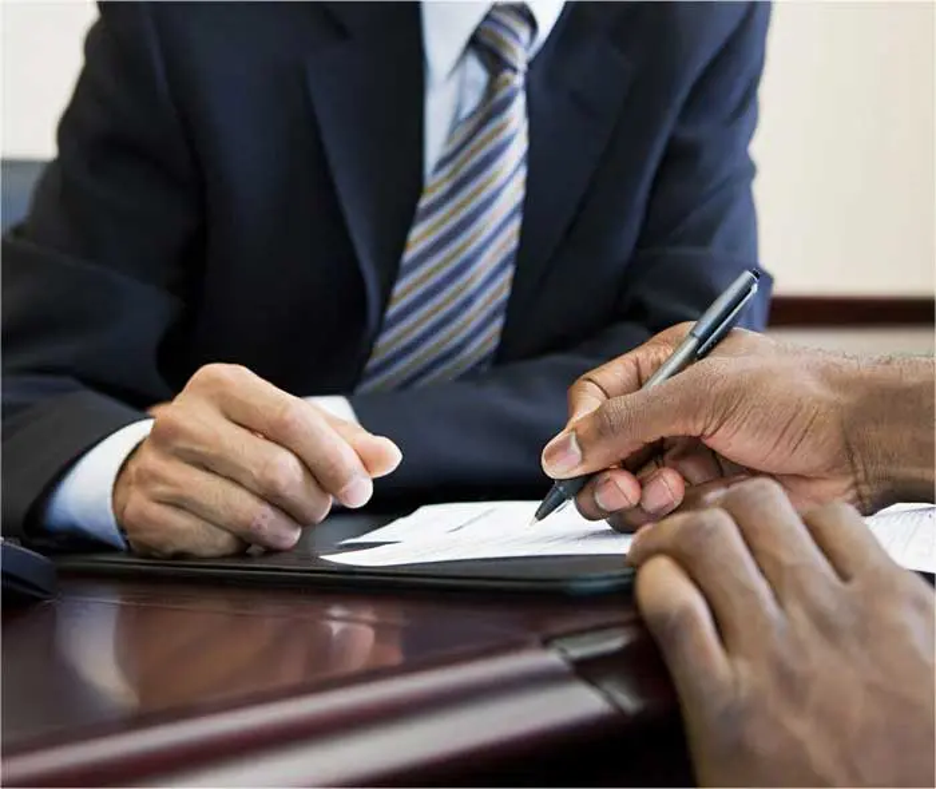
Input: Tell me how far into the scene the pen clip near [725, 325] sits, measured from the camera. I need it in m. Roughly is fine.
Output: 0.73 m
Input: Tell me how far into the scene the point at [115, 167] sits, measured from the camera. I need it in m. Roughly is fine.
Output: 1.00 m
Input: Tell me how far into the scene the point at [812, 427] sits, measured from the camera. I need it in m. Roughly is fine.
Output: 0.69 m
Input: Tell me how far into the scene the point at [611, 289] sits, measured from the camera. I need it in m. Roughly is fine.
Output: 1.04 m
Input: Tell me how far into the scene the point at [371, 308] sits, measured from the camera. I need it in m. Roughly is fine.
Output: 0.99 m
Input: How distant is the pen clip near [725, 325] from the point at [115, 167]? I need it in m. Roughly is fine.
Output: 0.41 m
